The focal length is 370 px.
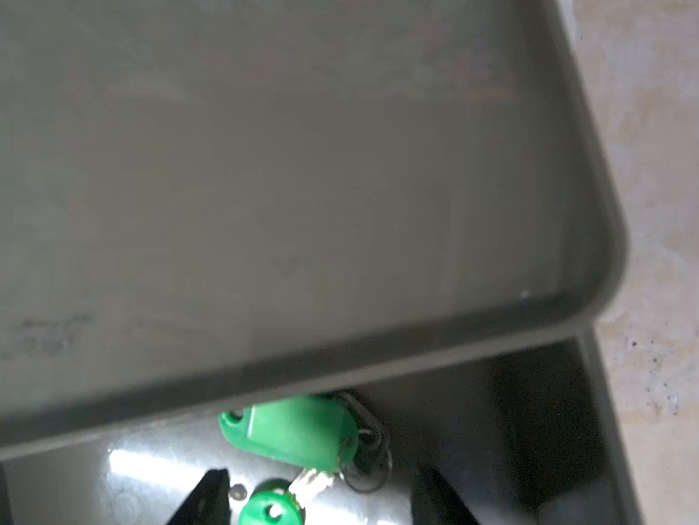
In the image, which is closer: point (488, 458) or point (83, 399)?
point (83, 399)

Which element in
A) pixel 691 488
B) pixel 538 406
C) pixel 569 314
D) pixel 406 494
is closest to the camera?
pixel 569 314

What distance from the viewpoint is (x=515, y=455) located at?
0.12 meters

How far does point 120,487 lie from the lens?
0.399 feet

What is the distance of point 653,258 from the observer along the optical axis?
269 millimetres

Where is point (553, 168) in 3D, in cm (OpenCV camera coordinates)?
(3.1, -1.3, 6.2)

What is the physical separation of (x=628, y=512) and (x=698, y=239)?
0.28 meters

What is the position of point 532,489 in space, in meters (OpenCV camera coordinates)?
(0.055, 0.065, 0.117)

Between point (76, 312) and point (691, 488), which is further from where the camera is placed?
point (691, 488)

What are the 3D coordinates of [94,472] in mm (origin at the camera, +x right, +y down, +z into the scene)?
(-94, 73, 122)

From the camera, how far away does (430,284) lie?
0.199 ft

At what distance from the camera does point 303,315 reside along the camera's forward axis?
0.201 ft

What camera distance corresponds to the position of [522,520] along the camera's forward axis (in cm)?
11.8

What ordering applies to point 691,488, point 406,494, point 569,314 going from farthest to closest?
point 691,488 → point 406,494 → point 569,314

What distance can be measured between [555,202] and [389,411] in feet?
0.28

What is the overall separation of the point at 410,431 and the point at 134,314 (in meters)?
0.09

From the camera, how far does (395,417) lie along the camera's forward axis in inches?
4.80

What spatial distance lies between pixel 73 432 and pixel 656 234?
0.33 metres

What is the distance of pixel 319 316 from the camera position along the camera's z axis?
0.200 ft

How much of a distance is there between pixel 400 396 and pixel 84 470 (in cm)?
11.9

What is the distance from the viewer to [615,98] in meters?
0.28

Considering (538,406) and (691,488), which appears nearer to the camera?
(538,406)
